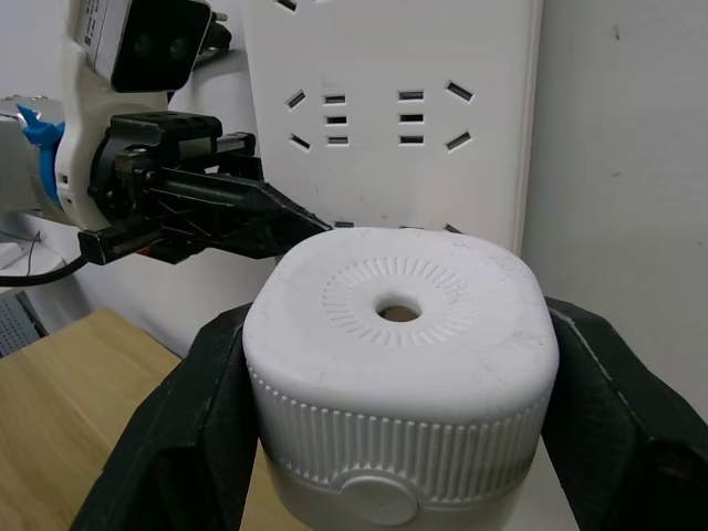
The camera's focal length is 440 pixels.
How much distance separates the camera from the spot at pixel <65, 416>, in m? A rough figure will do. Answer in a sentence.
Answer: The camera sees the spot at pixel <65, 416> at a depth of 0.45 metres.
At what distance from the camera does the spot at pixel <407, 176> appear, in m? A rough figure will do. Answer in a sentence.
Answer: Measured from the camera, the spot at pixel <407, 176> is 0.13 metres away.
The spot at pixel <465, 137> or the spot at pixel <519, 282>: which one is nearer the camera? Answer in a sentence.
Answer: In the comparison between the spot at pixel <465, 137> and the spot at pixel <519, 282>, the closer to the camera is the spot at pixel <519, 282>.
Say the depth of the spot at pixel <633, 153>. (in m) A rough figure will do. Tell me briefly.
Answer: The spot at pixel <633, 153> sits 0.14 metres from the camera.
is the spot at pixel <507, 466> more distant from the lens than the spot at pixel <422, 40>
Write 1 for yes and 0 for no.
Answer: 0
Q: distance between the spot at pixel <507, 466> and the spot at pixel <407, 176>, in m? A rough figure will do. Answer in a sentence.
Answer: The distance separating the spot at pixel <507, 466> and the spot at pixel <407, 176> is roughly 0.09 metres.
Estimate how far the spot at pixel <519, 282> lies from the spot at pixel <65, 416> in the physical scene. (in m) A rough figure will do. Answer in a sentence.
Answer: Measured in 3D, the distance from the spot at pixel <65, 416> to the spot at pixel <519, 282> is 0.52 metres.
